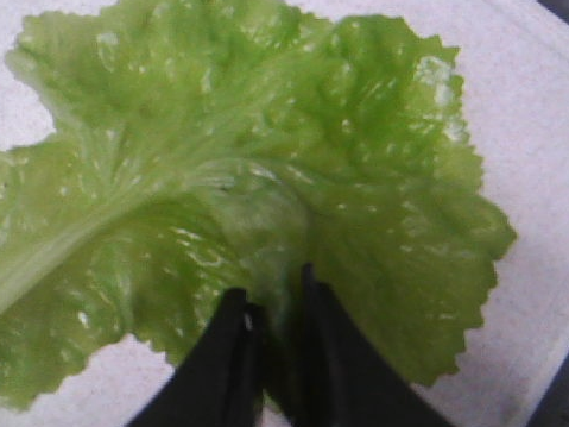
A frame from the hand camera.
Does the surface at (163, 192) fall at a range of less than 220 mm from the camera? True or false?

True.

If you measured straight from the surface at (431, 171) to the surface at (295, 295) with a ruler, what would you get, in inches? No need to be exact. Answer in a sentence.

The direct distance between the surface at (431, 171) and the surface at (295, 295) works out to 2 in.

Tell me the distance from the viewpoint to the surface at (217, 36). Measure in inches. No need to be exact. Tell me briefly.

The surface at (217, 36) is at a depth of 6 in.

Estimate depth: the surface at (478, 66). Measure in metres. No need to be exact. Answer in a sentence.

The surface at (478, 66) lies at roughly 0.17 m from the camera.

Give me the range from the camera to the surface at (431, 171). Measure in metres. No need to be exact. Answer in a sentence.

The camera is separated from the surface at (431, 171) by 0.15 m.

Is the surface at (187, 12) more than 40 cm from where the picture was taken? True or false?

False.

